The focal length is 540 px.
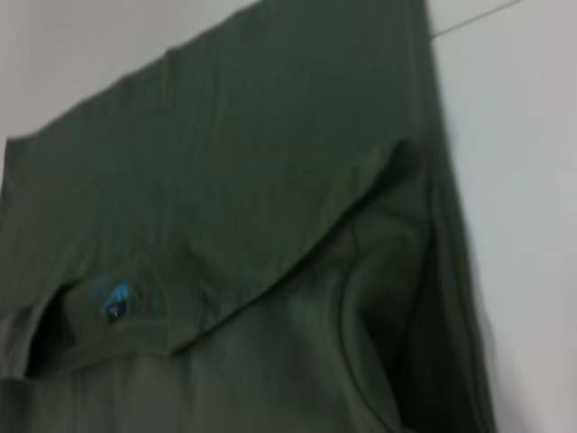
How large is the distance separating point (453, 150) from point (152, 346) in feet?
0.795

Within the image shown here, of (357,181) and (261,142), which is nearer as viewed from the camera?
(357,181)

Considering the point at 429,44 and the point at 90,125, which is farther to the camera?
the point at 90,125

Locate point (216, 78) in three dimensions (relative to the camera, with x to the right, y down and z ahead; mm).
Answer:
(-66, -120, 470)

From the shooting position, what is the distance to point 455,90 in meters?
0.318

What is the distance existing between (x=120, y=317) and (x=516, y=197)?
299 mm

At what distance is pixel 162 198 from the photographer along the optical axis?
449 millimetres

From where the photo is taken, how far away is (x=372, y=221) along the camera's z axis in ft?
1.012

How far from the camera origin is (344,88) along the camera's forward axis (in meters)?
0.372

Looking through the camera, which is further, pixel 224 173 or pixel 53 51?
pixel 53 51

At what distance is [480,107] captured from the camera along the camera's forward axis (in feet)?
0.998

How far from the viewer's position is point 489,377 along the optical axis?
250 mm

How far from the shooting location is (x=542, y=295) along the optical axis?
24.8 centimetres

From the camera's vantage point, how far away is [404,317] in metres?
0.275

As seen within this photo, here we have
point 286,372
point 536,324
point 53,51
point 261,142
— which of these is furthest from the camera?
point 53,51

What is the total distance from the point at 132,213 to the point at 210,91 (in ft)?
0.404

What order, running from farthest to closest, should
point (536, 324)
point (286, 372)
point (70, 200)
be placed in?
point (70, 200), point (286, 372), point (536, 324)

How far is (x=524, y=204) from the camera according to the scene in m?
0.268

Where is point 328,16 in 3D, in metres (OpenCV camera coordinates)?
(0.026, -0.151, 0.412)

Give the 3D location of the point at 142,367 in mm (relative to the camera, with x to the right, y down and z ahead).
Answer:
(-106, 105, 386)

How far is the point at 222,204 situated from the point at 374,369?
0.190m

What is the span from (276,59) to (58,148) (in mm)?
300

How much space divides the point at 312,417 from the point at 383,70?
0.218 meters
